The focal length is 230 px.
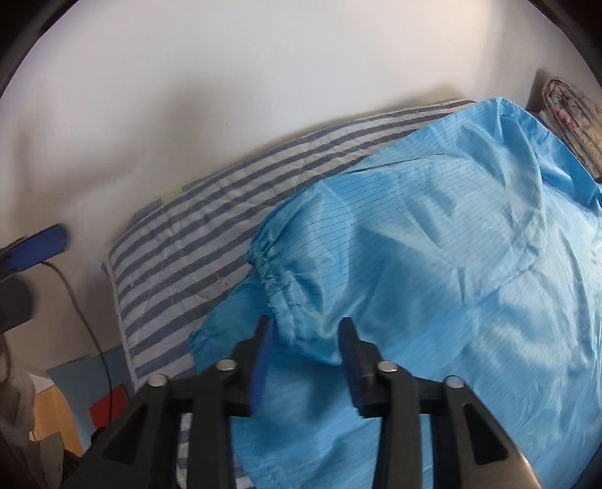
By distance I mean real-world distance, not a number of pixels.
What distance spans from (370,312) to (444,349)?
56 mm

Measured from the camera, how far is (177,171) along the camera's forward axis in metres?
0.222

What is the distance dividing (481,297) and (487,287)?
0.033 feet

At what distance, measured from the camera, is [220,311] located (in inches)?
5.29

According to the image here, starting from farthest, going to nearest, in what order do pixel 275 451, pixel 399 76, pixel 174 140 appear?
1. pixel 399 76
2. pixel 174 140
3. pixel 275 451

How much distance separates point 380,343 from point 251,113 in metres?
0.251

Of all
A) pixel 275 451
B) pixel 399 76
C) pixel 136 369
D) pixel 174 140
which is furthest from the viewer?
pixel 399 76

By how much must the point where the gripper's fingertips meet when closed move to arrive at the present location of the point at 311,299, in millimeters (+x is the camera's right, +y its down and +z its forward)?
(3, -14, -11)

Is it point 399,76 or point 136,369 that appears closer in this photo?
point 136,369

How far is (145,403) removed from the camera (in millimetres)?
49

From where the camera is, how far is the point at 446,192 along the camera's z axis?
0.166 metres

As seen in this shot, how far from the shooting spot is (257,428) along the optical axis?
9.9 centimetres

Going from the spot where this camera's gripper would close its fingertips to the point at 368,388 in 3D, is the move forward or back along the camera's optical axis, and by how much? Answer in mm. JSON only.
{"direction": "back", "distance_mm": 63}

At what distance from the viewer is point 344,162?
0.666 feet

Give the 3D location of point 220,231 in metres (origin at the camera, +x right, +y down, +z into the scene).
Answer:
(-0.066, -0.020, 0.178)

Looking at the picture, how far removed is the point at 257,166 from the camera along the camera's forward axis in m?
0.206

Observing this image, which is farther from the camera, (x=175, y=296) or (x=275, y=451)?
(x=175, y=296)

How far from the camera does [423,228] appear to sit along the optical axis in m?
0.147

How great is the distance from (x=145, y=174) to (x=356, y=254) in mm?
232

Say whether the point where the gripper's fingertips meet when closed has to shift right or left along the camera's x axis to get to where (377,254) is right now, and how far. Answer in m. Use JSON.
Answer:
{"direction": "right", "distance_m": 0.045}

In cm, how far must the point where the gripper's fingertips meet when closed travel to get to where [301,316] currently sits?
1.9

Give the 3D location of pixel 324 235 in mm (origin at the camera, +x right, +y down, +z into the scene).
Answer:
(13, -12, 134)

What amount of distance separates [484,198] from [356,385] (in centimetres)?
20.7

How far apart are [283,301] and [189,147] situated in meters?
0.204

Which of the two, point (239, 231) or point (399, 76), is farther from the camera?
point (399, 76)

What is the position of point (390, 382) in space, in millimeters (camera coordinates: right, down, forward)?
(29, 42, 65)

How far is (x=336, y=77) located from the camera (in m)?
0.224
